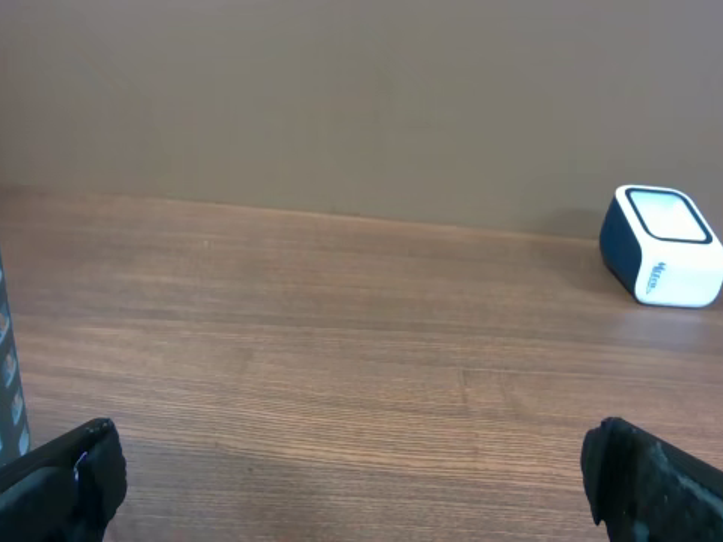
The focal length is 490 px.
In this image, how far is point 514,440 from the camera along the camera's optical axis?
12.86 inches

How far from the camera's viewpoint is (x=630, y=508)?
0.085 m

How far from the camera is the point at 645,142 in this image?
0.568 meters

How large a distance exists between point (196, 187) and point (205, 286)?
0.212 meters

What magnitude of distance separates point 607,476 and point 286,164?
0.555 meters

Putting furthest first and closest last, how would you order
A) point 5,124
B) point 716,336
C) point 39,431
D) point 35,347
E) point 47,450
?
point 5,124 → point 716,336 → point 35,347 → point 39,431 → point 47,450

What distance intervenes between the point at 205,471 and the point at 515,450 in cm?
19.6

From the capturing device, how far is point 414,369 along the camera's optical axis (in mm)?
382

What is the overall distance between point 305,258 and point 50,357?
249 millimetres

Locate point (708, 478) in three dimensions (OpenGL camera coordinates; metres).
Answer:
(0.050, -0.030, -0.069)

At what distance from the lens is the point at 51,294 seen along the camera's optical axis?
0.431 metres

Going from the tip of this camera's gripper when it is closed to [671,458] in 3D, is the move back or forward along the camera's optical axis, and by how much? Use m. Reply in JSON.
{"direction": "back", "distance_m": 0.019}

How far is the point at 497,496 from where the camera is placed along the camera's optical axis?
0.946 feet

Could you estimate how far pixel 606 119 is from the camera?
55.8cm

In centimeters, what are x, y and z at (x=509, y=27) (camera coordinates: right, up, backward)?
(15.7, 25.8, -51.6)

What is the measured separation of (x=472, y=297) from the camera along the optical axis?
1.583ft

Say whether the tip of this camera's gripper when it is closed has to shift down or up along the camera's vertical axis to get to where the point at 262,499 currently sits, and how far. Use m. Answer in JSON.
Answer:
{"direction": "down", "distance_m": 0.095}

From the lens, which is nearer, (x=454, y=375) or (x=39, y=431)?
(x=39, y=431)

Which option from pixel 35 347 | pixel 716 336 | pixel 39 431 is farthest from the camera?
pixel 716 336

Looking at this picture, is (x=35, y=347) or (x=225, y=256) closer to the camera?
(x=35, y=347)

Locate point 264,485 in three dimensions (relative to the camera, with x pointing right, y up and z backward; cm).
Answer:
(-5.7, -12.5, -28.3)

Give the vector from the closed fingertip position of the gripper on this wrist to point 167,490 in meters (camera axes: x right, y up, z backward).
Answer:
(-0.109, -0.090, -0.180)

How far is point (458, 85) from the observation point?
547 millimetres

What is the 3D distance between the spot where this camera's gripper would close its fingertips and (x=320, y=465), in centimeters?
22.1

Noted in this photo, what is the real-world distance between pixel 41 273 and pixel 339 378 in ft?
1.029

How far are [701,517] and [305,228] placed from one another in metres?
0.539

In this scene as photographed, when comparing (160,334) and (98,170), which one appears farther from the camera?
(98,170)
